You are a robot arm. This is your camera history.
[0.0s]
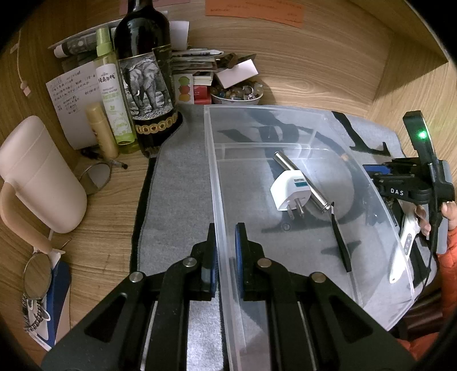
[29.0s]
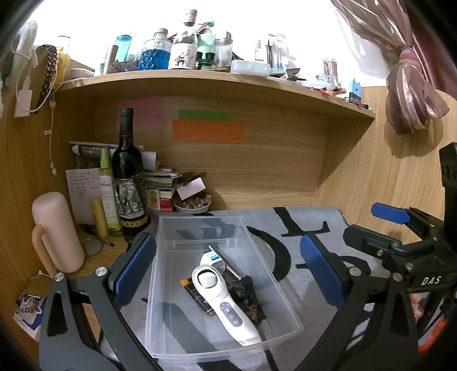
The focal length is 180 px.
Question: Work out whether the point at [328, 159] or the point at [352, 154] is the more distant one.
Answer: the point at [328, 159]

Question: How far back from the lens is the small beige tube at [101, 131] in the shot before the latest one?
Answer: approximately 0.210 m

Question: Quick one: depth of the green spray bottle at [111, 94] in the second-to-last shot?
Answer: approximately 0.179 m

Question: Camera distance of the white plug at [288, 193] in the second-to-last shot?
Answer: approximately 0.171 m

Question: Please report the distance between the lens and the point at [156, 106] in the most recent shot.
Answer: approximately 0.433 m

